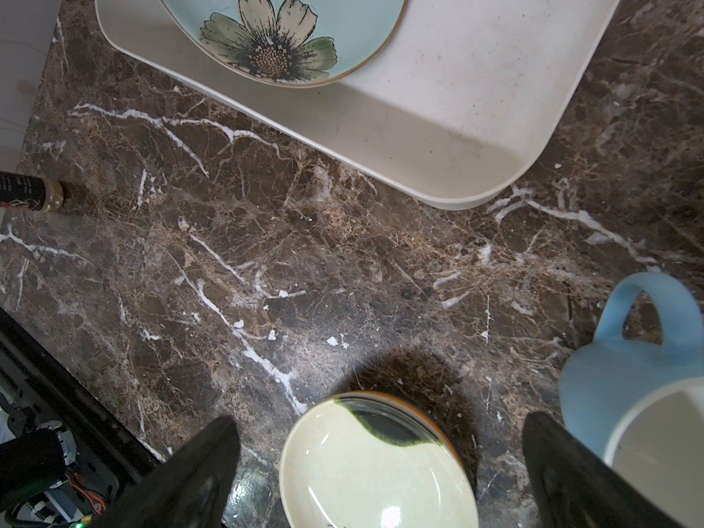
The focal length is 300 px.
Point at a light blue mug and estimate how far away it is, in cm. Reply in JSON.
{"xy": [615, 371], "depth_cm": 14.0}
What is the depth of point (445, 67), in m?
0.233
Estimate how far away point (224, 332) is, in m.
0.298
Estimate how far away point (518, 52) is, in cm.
21.9
